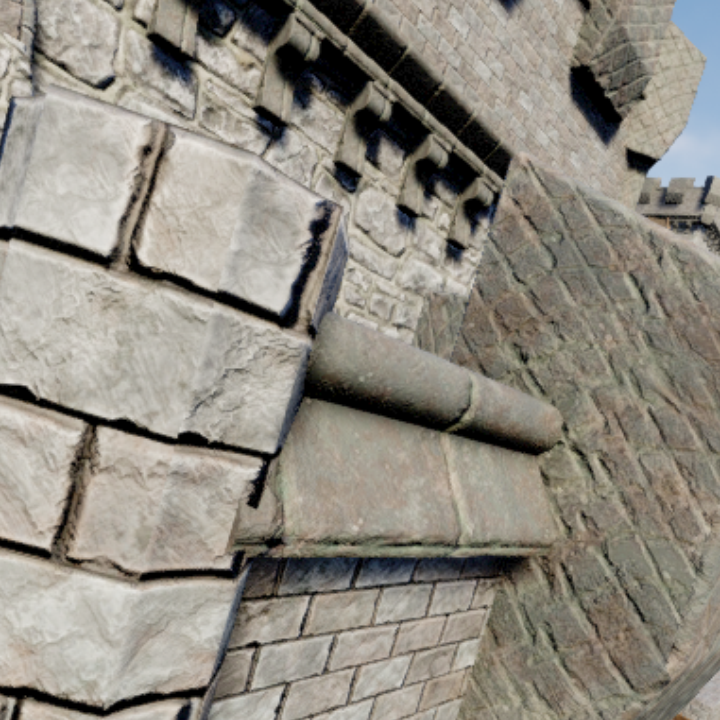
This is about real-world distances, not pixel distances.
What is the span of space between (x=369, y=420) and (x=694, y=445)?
105cm

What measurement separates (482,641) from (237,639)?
3.80 ft

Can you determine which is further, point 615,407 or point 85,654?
point 615,407

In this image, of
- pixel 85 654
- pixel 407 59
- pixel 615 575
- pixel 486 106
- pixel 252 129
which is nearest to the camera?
pixel 85 654

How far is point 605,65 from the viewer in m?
8.69

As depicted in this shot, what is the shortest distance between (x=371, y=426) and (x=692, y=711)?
64.8 feet

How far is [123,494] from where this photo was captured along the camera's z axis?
1.03 metres

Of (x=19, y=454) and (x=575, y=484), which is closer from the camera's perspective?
(x=19, y=454)

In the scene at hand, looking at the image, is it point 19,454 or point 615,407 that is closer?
point 19,454

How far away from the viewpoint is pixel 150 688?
108 centimetres

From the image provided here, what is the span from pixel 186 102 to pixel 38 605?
546cm

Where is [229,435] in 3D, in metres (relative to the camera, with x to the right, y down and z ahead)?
(-0.23, 0.14, 1.12)

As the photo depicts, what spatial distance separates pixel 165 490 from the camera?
103 cm

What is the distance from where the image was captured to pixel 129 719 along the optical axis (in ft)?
3.48

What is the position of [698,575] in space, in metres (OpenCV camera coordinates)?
(1.03, 0.65, 1.66)

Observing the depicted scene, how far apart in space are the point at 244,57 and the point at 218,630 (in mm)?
5892

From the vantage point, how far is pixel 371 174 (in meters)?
7.22

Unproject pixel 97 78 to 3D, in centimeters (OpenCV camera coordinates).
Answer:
(-197, -209, 530)

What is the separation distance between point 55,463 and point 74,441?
0.05 metres

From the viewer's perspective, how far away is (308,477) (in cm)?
129

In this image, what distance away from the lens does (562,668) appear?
1862 millimetres

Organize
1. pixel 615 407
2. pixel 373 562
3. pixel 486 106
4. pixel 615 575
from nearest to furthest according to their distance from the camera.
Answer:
pixel 373 562 < pixel 615 575 < pixel 615 407 < pixel 486 106

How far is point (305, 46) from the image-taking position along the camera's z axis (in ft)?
19.9
